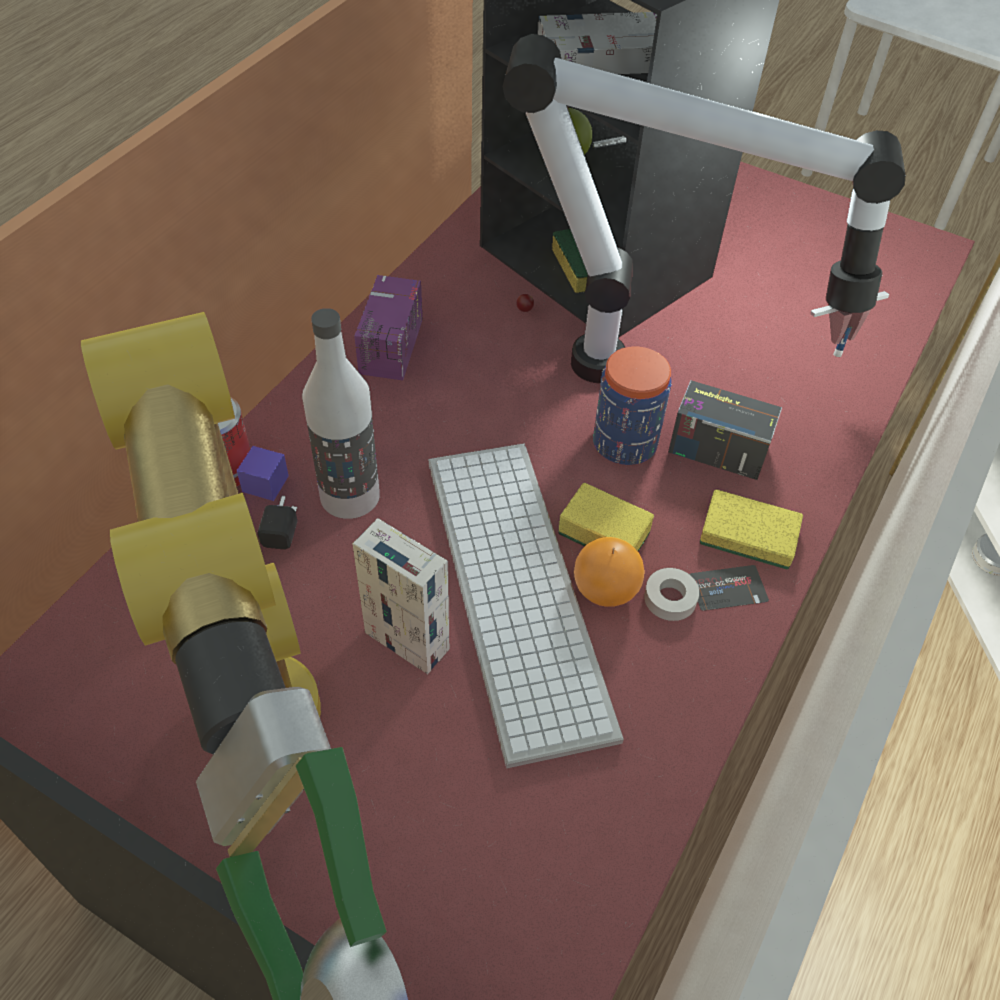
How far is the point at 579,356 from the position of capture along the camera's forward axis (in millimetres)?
1452

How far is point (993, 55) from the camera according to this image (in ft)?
7.716

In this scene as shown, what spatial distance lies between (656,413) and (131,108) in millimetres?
2285

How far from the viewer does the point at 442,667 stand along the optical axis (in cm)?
118.2

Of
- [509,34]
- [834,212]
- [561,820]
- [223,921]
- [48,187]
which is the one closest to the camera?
[223,921]

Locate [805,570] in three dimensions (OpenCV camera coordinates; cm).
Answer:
(37.6, 8.7, 127.9)

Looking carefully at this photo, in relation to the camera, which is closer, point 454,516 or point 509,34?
point 454,516

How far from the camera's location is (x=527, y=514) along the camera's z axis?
4.277ft

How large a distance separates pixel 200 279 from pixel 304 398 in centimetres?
47.7

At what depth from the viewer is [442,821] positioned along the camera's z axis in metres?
1.071

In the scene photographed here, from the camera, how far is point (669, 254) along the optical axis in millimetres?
1480

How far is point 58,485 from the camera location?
1.456 metres

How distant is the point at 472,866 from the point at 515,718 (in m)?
0.162

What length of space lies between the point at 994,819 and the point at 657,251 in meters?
1.094

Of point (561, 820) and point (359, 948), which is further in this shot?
point (561, 820)

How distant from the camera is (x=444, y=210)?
2133mm

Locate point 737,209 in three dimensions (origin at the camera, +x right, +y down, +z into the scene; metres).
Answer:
(0.395, -0.484, 1.729)

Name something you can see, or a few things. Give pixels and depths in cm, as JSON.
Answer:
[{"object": "box", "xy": [403, 595], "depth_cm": 107.5}, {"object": "charger", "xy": [277, 526], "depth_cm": 125.4}]
